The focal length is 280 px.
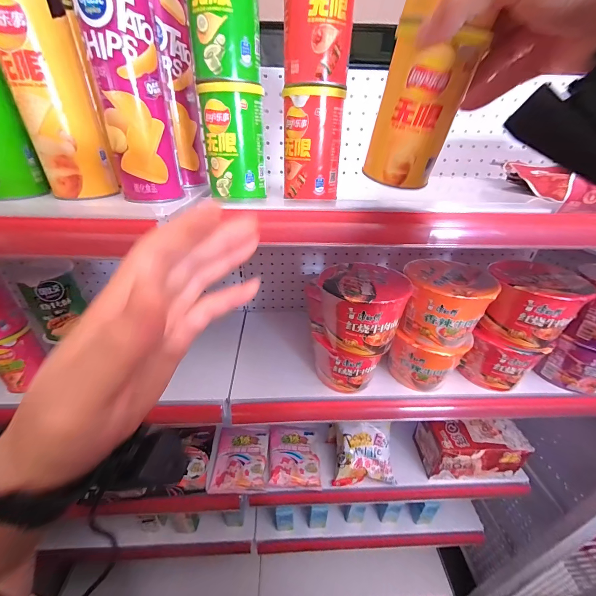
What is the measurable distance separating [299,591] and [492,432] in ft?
3.413

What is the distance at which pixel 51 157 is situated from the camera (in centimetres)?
29.7

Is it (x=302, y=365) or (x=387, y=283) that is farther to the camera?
(x=302, y=365)

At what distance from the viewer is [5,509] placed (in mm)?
141

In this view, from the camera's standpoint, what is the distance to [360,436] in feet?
2.167

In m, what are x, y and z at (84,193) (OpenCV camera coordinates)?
(-0.244, -0.119, 0.320)

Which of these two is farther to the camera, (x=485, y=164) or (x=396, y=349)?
(x=485, y=164)

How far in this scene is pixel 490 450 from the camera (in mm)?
630

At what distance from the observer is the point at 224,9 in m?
0.246

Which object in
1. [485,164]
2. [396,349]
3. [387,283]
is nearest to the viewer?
[387,283]

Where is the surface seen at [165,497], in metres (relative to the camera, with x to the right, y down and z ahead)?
(-0.302, 0.454, 0.637)

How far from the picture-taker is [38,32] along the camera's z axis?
0.257 metres

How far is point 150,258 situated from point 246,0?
0.898 ft

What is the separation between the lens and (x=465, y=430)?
66.5cm

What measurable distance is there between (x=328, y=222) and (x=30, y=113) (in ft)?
1.041

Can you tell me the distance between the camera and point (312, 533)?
0.843 meters

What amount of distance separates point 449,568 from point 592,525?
74.3 centimetres

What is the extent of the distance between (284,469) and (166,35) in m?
0.801

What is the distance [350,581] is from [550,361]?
3.998 feet

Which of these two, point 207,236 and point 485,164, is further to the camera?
point 485,164

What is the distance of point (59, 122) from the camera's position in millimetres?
289

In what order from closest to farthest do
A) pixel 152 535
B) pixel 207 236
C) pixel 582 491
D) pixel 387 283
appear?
1. pixel 207 236
2. pixel 387 283
3. pixel 582 491
4. pixel 152 535

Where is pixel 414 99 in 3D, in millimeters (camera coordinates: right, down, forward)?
(92, -157, 222)
